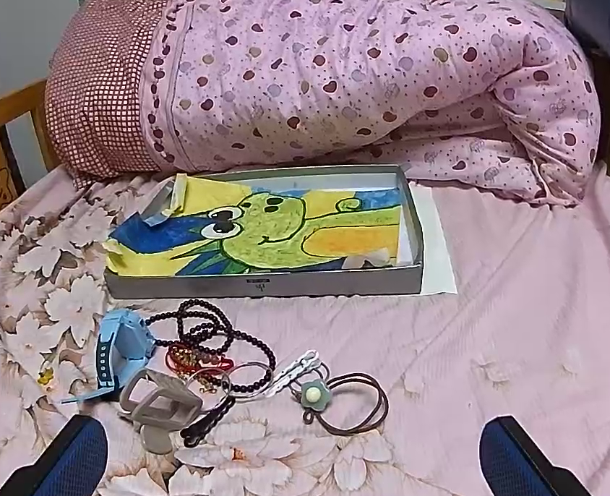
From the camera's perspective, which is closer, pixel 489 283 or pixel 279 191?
pixel 489 283

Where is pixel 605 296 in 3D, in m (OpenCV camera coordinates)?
(0.305, 0.041, 0.375)

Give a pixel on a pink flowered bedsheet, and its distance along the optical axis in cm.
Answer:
[553,367], 31.9 cm

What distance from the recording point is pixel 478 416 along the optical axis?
0.30 meters

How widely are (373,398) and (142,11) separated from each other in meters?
0.76

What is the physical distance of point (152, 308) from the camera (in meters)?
0.46

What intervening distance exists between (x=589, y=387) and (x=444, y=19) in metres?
0.49

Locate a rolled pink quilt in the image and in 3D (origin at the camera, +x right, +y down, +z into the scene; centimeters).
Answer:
[338,77], at (4.6, -23.2, 57.4)

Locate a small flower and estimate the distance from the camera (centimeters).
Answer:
(312, 395), 32.4 centimeters

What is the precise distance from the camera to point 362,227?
553 millimetres

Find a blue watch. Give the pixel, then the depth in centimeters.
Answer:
[121,349], 38.3 centimeters

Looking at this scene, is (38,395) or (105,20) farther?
(105,20)

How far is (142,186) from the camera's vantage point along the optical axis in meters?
0.76

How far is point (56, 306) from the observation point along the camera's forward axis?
47.0 centimetres

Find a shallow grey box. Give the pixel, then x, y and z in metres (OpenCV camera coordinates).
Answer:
(261, 287), at (-0.043, 0.040, 0.448)

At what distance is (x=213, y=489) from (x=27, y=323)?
321 mm

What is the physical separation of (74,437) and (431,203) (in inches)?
22.38

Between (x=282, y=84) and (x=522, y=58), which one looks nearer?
(x=522, y=58)

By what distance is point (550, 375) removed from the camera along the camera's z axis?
313mm

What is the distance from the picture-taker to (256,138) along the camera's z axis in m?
0.66

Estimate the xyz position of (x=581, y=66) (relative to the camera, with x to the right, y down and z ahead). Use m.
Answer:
(0.381, -0.261, 0.494)

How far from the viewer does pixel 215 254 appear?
0.54m
